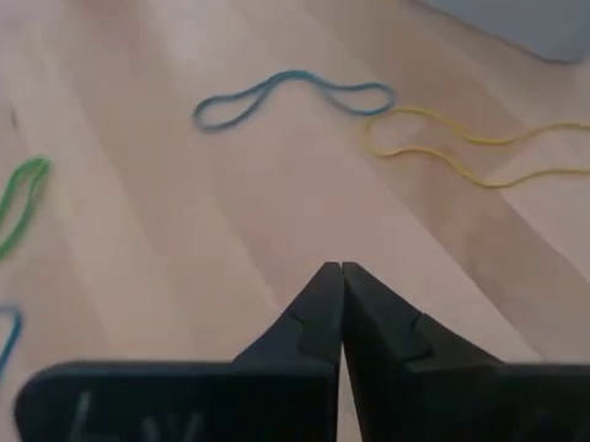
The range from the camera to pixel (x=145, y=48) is 0.323 m.
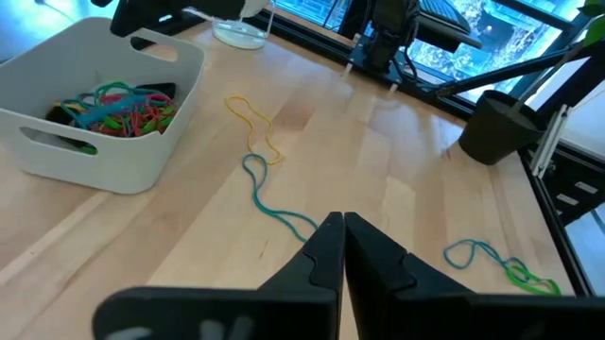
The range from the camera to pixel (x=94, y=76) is 0.384 m.
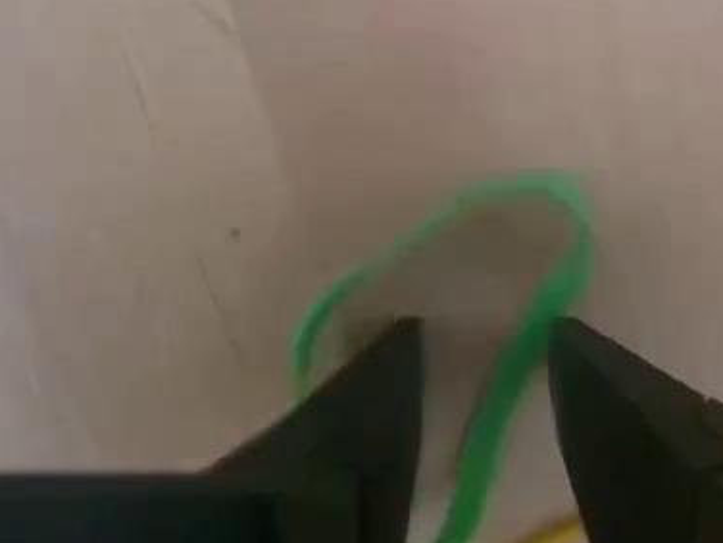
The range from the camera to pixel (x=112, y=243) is 0.090 m.
